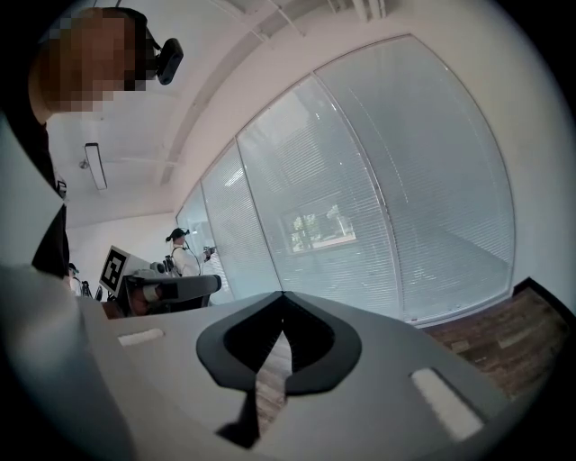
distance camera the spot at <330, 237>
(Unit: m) 1.044 meters
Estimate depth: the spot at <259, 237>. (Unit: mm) 1443 millimeters
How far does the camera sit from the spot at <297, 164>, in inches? 43.2 inches
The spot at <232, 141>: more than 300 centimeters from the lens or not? nope
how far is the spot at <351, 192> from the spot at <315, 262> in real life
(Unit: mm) 640 millimeters
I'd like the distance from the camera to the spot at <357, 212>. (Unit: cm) 91.1 centimeters
